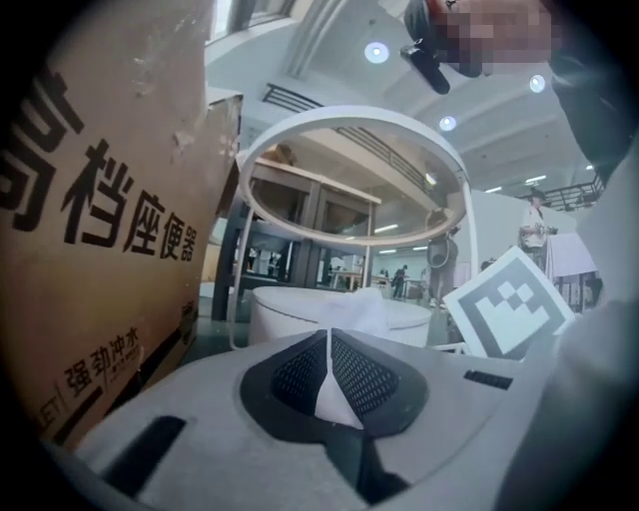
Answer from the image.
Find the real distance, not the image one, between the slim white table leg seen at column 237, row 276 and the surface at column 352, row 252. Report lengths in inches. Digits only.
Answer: 24
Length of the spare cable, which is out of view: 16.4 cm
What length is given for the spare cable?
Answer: 16.4 cm
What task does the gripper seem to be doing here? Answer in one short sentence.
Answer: It seems to be handling a soft white tissue or cloth near a round white-rimmed table.
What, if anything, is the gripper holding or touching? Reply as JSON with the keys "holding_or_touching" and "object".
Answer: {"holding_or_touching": true, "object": "soft white tissue or cloth"}
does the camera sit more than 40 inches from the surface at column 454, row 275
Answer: yep
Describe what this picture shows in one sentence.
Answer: A fisheye view from a gripper shows a large cardboard box with Chinese writing on the left, a round white-rimmed table with a see-through top, a black-and-white square marker on the right, and a big bright room with people in the background.
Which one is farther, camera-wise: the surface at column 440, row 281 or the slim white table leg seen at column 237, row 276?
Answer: surface at column 440, row 281
